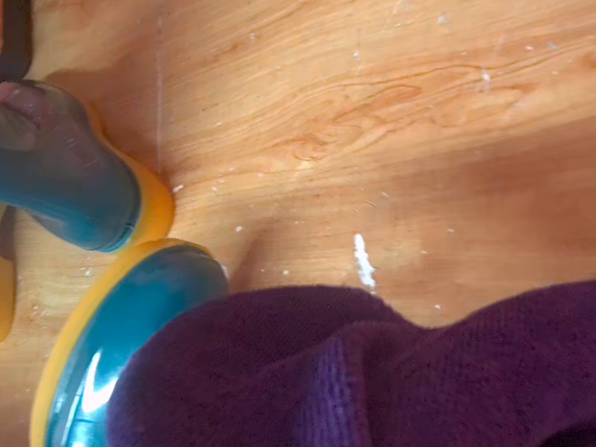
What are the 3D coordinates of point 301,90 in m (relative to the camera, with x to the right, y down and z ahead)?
(0.004, -0.076, 0.281)

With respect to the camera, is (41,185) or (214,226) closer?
(41,185)

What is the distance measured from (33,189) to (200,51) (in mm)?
158

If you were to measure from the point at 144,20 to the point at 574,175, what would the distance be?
364 millimetres

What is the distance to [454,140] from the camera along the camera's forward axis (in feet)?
0.696

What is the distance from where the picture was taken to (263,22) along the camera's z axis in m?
0.317

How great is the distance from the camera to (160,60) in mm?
378

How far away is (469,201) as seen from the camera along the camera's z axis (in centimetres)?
20.0

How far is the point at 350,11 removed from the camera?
0.274 meters

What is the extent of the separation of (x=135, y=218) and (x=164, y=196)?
0.028 metres

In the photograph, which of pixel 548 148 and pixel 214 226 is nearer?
pixel 548 148

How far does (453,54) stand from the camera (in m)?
0.225

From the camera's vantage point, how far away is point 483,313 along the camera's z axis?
0.079 m

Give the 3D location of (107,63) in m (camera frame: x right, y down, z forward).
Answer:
(-0.163, -0.128, 0.426)

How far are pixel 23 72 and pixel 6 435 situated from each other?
0.338 meters

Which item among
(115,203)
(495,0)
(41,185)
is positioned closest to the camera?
(495,0)

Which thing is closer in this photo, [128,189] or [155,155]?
[128,189]

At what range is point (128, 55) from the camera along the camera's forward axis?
1.336ft

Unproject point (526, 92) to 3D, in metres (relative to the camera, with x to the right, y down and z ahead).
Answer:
(0.109, -0.057, 0.196)

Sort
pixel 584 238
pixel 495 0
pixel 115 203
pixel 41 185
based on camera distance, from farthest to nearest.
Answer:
pixel 115 203
pixel 41 185
pixel 495 0
pixel 584 238

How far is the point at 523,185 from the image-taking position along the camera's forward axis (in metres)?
0.187

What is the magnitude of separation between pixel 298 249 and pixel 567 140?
0.147 m

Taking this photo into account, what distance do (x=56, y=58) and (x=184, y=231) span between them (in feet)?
0.919
